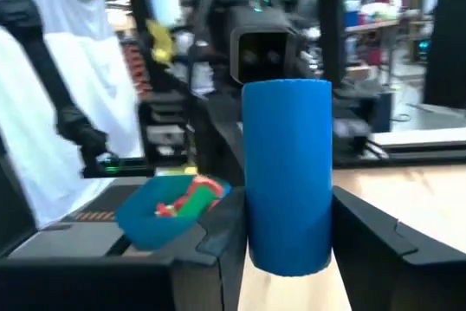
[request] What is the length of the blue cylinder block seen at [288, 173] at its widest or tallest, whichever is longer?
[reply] 58 millimeters, roughly.
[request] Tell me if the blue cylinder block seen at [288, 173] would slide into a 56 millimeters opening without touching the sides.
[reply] Yes
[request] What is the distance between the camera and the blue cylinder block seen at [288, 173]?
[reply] Close to 81 millimeters.
